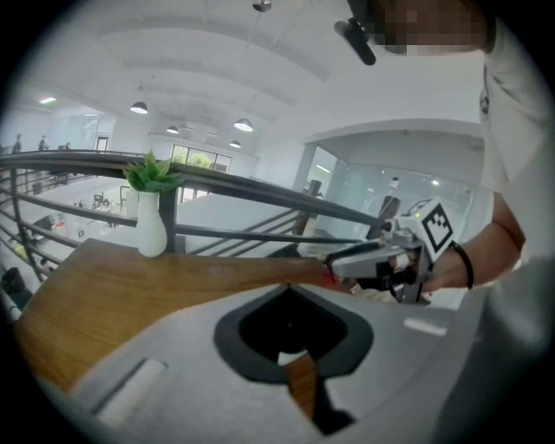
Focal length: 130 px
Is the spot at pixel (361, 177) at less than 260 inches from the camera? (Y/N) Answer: Y
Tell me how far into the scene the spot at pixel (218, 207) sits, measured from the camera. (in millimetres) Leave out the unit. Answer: 1818
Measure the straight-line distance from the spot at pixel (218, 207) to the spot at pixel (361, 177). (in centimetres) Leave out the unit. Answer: 391.0
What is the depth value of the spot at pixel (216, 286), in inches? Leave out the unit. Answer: 12.7
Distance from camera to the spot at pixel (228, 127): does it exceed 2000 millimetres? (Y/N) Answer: Y
